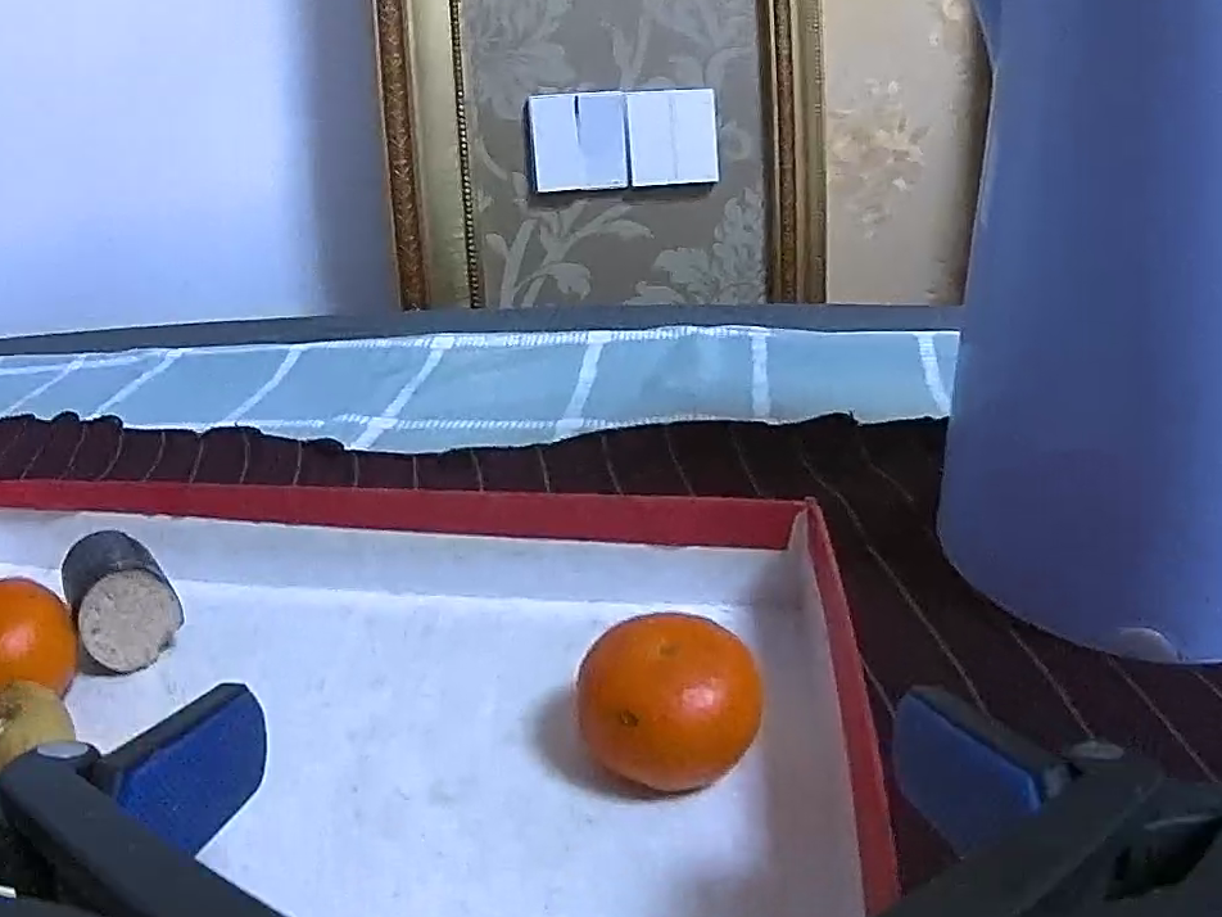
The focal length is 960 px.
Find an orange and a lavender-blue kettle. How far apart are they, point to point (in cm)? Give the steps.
Orange: at (670, 696), depth ≈ 20.2 cm
Lavender-blue kettle: at (1176, 389), depth ≈ 22.2 cm
Offset across the image ≈ 15.8 cm
Depth offset = 22.2 − 20.2 = 2.0 cm
Distance = √(offset across the image² + depth offset²) = √(15.8² + 2.0²) = 15.9 cm
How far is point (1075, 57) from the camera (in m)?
0.22
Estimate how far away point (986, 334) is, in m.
0.28
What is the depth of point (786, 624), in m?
0.27
